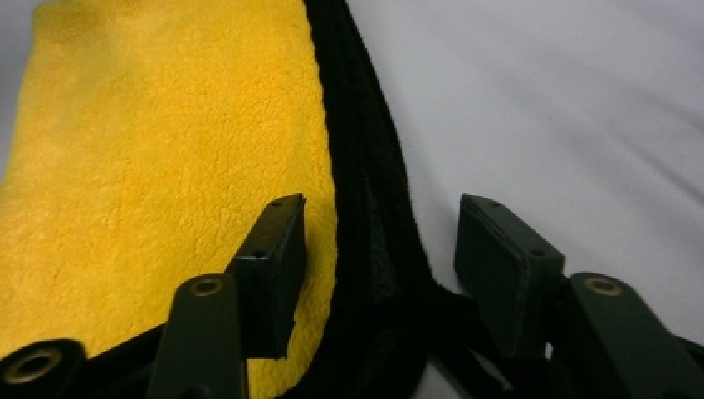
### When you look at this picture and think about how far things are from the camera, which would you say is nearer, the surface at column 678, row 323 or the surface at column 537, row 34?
The surface at column 678, row 323.

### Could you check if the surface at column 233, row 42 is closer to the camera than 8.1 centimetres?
No.

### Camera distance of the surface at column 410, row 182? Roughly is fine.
13 centimetres.

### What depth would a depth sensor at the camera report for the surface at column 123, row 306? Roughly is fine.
9 centimetres.

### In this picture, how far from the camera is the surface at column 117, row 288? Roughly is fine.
10 centimetres.

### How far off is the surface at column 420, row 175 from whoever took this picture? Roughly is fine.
13 centimetres.

